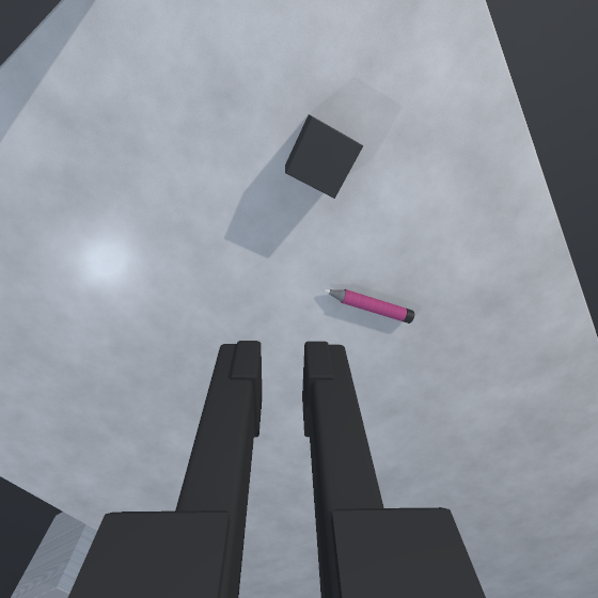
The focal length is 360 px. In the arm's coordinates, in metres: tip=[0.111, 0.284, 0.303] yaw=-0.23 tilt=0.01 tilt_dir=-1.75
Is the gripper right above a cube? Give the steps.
Cube: pixel (321, 157)
Going straight down, the gripper lands at: (284, 202)
Gap right in the image: about 0.028 m
Gap up in the image: about 0.044 m
Image right, in the arm's axes = (cos(yaw), sin(yaw)) = (cos(-0.23), sin(-0.23)) = (0.974, -0.228)
Image up, in the arm's axes = (-sin(yaw), cos(yaw)) = (0.228, 0.974)
Move = gap right * image right + gap up * image up = 0.028 * (0.974, -0.228) + 0.044 * (0.228, 0.974) = (0.037, 0.036) m
New position = tip + move = (0.111, 0.284) + (0.037, 0.036) = (0.148, 0.320) m
Length of the move = sqrt(0.037^2 + 0.036^2) = 0.052 m
Lined up (within 0.02 m)? 0.052 >= 0.02, so no
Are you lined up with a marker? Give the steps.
Marker: pixel (373, 304)
Going straight down, the gripper lands at: (284, 202)
Gap right in the image: about 0.090 m
Gap up in the image: about -0.097 m
Image right, in the arm's axes = (cos(yaw), sin(yaw)) = (cos(-0.23), sin(-0.23)) = (0.974, -0.228)
Image up, in the arm's axes = (-sin(yaw), cos(yaw)) = (0.228, 0.974)
Move = gap right * image right + gap up * image up = 0.090 * (0.974, -0.228) + (-0.097) * (0.228, 0.974) = (0.066, -0.115) m
New position = tip + move = (0.111, 0.284) + (0.066, -0.115) = (0.177, 0.169) m
Length of the move = sqrt(0.066^2 + (-0.115)^2) = 0.133 m
Lined up (within 0.02 m)? 0.133 >= 0.02, so no
